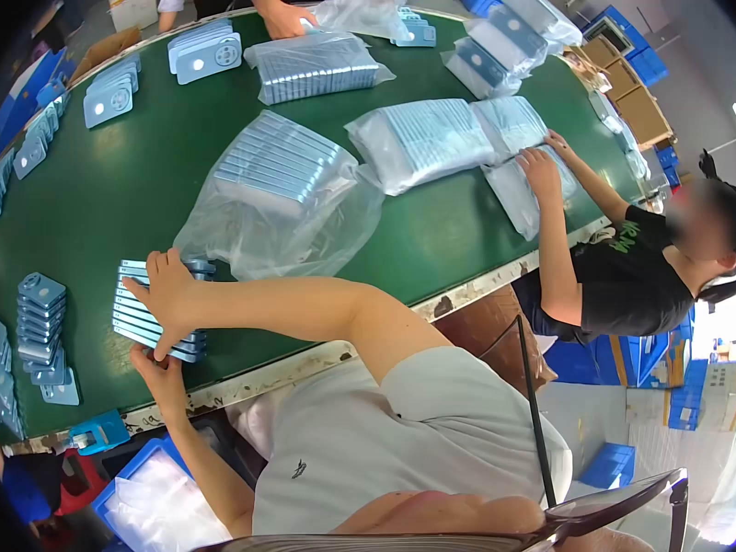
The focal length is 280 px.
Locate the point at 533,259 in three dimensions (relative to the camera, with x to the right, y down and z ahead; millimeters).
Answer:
(417, -43, 626)

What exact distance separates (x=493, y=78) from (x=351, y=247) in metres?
0.630

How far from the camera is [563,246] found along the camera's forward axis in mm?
455

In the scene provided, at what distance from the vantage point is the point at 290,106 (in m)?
0.530

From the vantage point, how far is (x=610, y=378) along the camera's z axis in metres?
0.843

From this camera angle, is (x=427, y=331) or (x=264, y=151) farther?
(x=264, y=151)

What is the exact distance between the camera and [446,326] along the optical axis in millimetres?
1132

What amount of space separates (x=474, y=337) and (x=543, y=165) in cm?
67.2

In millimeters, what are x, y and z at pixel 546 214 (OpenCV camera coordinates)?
(352, -125, 471)

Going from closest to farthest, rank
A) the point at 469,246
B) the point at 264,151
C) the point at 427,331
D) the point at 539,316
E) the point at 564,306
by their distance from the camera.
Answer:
the point at 427,331 → the point at 264,151 → the point at 564,306 → the point at 469,246 → the point at 539,316

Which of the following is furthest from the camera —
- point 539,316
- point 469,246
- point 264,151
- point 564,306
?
point 539,316

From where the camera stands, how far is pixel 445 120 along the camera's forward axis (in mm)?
515

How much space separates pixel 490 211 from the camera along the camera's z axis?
61.2 cm

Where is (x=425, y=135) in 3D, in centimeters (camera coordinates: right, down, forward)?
(10.7, -27.3, 49.2)

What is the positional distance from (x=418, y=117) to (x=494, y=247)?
331 mm

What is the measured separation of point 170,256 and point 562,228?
0.674 m

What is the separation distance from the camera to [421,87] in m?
0.646

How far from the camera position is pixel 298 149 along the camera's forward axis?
0.422 metres

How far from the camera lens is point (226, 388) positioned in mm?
398

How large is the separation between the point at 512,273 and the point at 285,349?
0.501 metres

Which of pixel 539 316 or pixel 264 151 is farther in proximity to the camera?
pixel 539 316

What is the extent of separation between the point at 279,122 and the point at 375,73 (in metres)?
0.281

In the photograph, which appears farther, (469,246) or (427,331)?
(469,246)
